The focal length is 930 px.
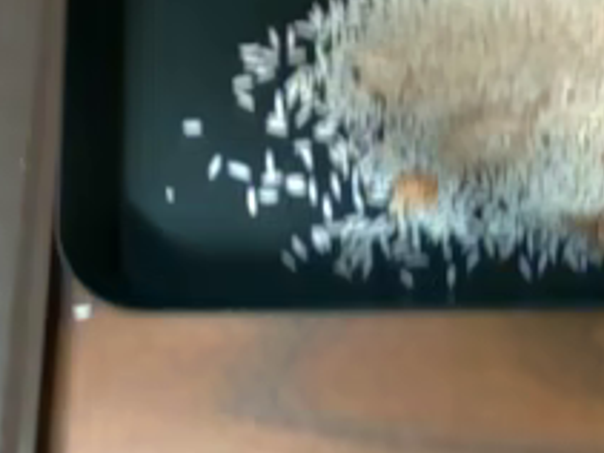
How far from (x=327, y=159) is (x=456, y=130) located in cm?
4.1

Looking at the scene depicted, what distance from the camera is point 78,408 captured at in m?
0.284

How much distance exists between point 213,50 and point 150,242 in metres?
0.065

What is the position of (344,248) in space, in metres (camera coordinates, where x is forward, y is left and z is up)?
(0.288, -0.013, -0.006)

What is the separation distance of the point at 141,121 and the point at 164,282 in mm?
52

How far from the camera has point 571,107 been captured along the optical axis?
290 millimetres

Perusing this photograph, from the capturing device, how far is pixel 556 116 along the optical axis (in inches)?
11.42

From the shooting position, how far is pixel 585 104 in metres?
0.289

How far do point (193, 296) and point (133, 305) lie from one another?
0.030 metres

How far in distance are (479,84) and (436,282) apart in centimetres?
6.2

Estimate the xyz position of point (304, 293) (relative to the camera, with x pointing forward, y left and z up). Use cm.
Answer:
(28.7, 0.0, -2.0)

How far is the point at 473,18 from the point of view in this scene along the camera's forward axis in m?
0.293

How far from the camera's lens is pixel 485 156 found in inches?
11.42

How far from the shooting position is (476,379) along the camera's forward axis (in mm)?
286

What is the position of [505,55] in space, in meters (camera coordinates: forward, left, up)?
(0.289, -0.062, 0.053)

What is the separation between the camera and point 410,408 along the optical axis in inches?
11.21

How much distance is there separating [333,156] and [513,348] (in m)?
0.080

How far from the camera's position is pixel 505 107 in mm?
288
